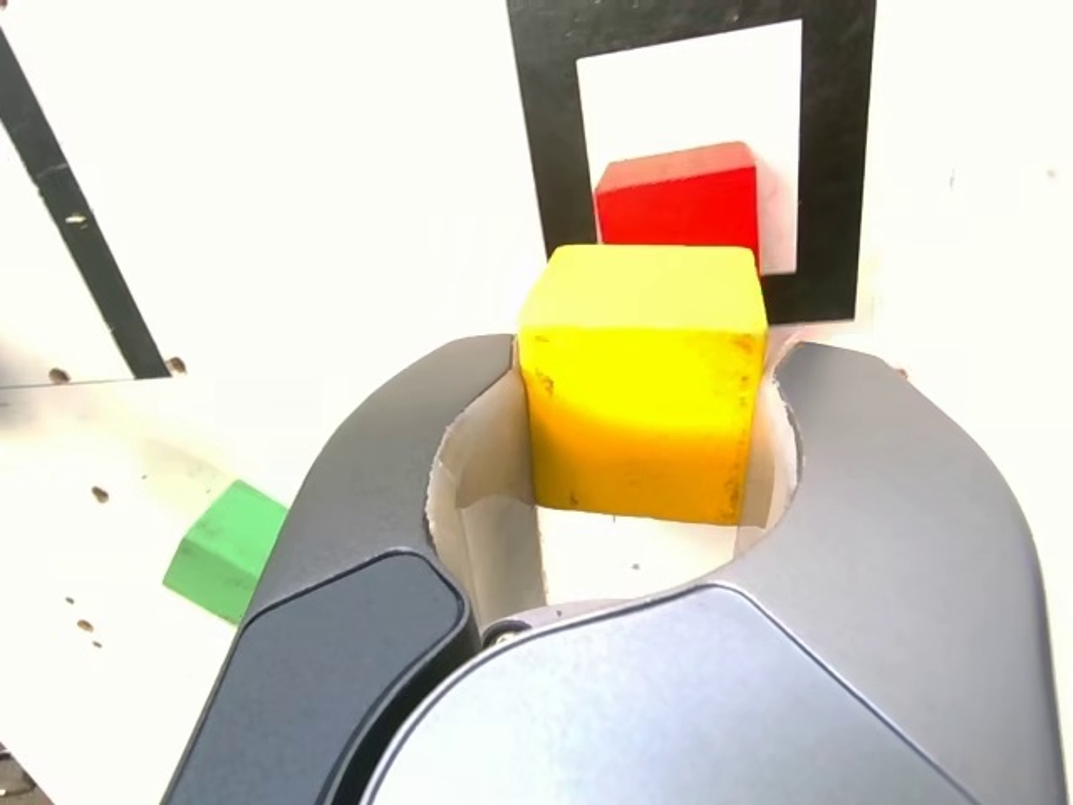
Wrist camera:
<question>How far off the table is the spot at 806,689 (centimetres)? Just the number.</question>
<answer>17.3</answer>
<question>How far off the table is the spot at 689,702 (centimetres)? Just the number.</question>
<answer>17.5</answer>
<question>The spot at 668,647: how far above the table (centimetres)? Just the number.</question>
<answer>17.0</answer>
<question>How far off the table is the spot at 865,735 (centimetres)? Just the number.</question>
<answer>17.7</answer>
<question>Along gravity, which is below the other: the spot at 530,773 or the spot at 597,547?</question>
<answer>spot at 597,547</answer>
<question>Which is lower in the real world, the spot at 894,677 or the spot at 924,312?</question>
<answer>spot at 924,312</answer>
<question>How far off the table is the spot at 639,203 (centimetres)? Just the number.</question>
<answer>3.5</answer>
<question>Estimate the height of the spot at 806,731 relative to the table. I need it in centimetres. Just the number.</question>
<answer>17.7</answer>
